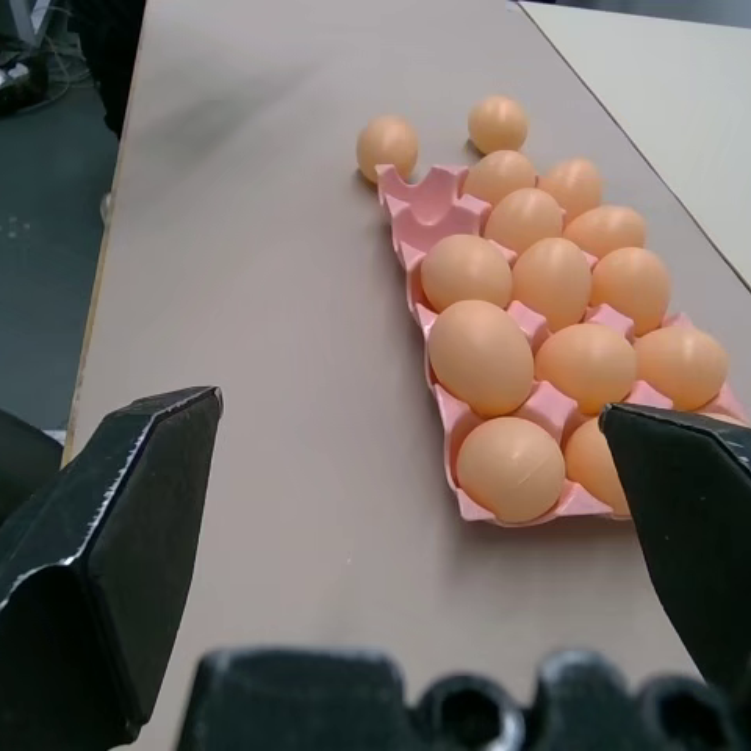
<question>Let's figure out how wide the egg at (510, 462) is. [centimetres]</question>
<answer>About 3.9cm.</answer>
